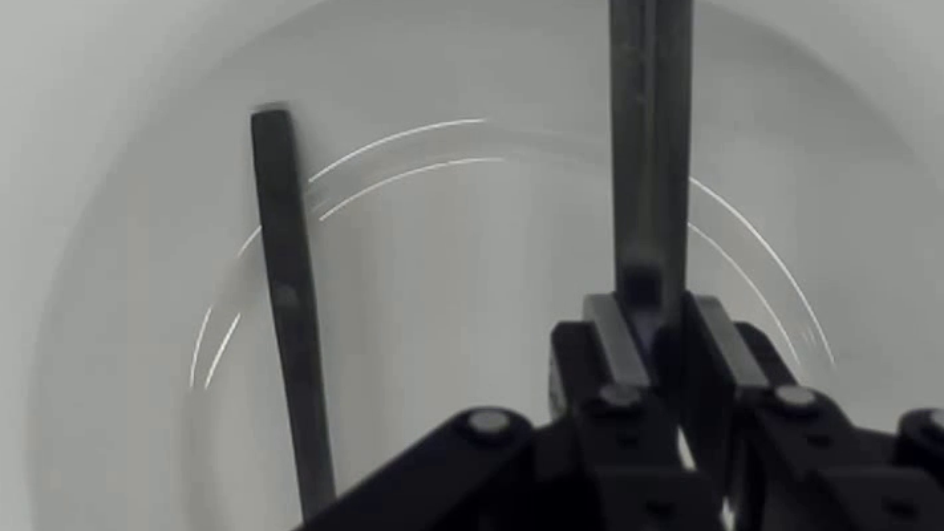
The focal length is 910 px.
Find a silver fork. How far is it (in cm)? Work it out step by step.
Pixel: (652, 63)
Opposite edges: (610, 82), (691, 82)
Size in the image = 691 - 610 = 81 px
Real size ≈ 1.5 cm
Depth = focal length * real size / size in the image = 910 * 1.5 / 81 = 16.9 cm
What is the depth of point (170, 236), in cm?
24.6
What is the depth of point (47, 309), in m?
0.247
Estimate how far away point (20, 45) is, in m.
0.276
